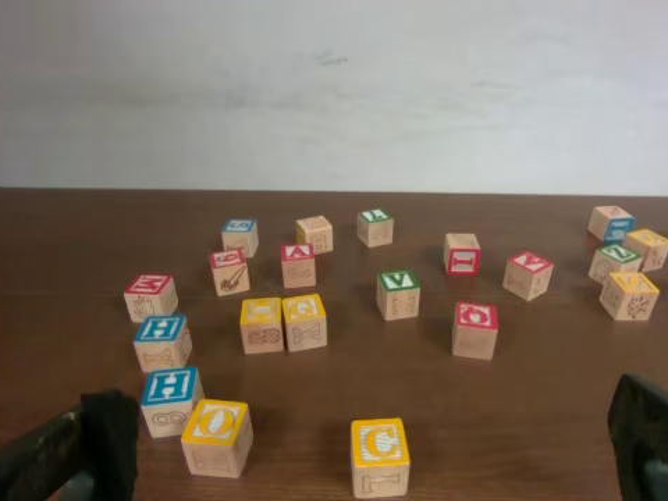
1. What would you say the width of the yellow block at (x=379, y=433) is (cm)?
3cm
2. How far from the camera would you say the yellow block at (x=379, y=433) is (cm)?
25cm
